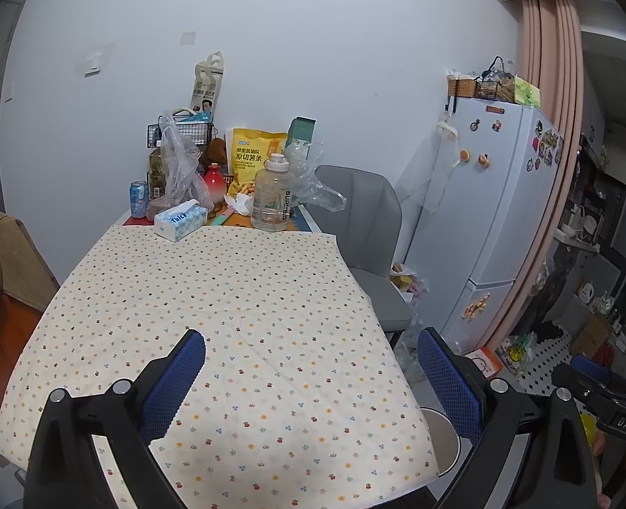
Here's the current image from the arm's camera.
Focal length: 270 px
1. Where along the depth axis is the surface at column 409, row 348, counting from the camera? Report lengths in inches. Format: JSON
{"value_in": 49.0}
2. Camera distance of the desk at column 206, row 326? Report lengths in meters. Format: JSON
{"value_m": 0.418}
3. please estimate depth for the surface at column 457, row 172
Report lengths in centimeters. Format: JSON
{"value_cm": 114.9}
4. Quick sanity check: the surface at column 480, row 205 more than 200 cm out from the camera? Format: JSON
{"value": false}
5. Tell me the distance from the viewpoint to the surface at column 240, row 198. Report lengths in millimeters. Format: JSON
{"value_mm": 924}
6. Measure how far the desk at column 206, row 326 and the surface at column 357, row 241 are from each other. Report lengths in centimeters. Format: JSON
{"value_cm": 96.4}
